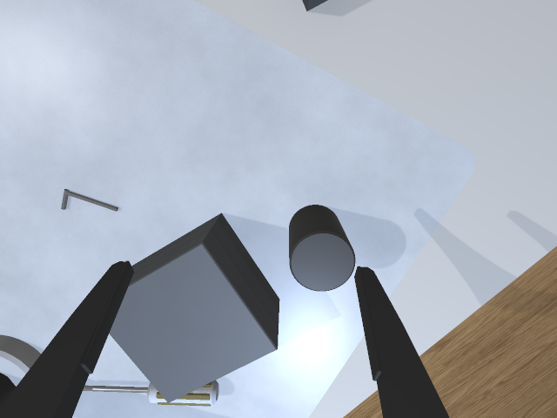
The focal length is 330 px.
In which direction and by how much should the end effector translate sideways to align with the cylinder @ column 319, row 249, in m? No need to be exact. 0.03 m right
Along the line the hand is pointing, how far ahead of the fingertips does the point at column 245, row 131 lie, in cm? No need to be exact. 17 cm
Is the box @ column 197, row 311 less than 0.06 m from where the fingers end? no
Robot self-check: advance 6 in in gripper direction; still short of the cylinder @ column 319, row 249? no
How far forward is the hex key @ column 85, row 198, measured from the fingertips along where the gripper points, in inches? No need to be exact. 6 in
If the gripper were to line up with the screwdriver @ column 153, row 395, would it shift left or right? left
